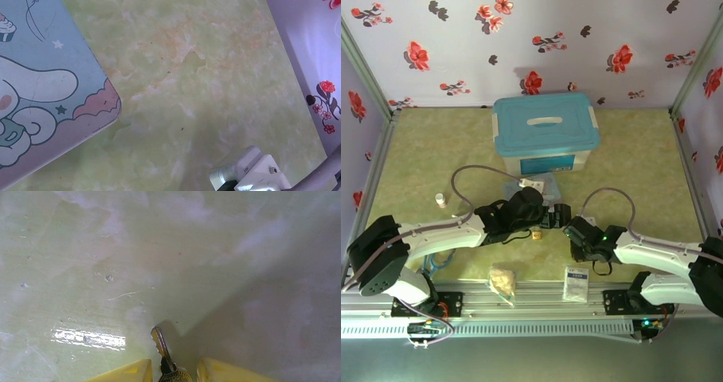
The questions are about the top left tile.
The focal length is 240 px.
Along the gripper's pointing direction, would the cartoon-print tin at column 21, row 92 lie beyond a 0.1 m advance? no
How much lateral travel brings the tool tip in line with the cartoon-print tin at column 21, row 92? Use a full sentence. Laterally, the cartoon-print tin at column 21, row 92 lies away from the gripper tips by 7.4 cm left.
